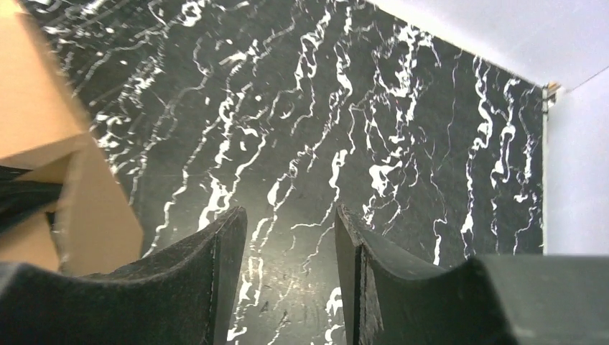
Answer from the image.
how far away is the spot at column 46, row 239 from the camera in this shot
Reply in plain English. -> From where the picture was taken, the spot at column 46, row 239 is about 0.266 meters away.
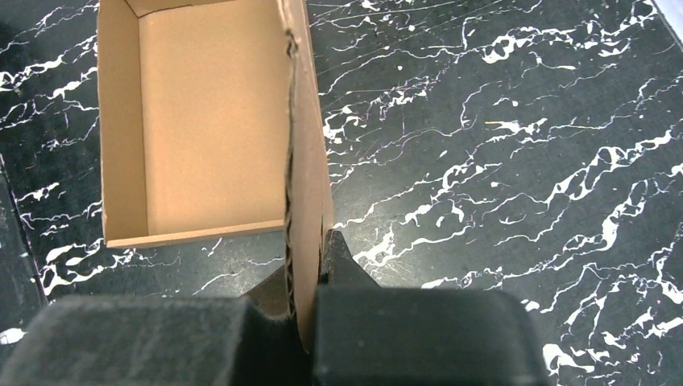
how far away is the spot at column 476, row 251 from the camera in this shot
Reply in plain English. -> From where the picture was taken, the spot at column 476, row 251 is about 0.340 meters away.
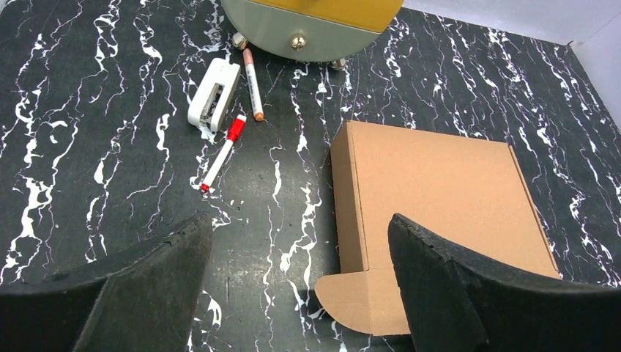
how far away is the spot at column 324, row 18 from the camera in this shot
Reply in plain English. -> From where the picture was taken, the spot at column 324, row 18 is about 0.408 meters away.
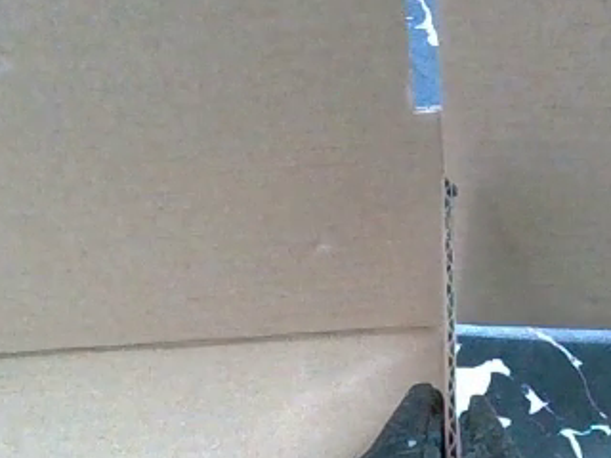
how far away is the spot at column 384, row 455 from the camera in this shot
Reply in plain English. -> From where the picture was taken, the spot at column 384, row 455 is about 0.110 meters away.
